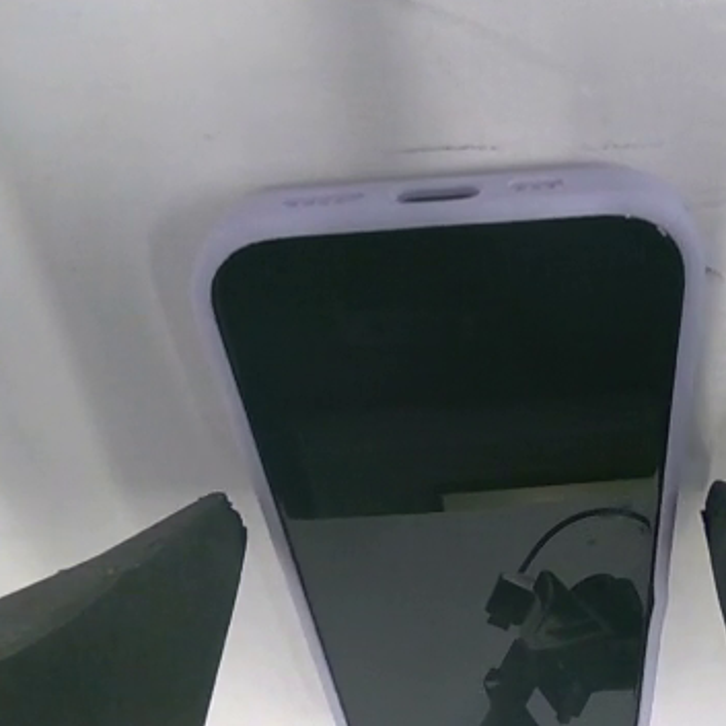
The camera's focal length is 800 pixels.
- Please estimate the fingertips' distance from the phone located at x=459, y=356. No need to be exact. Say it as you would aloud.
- three centimetres
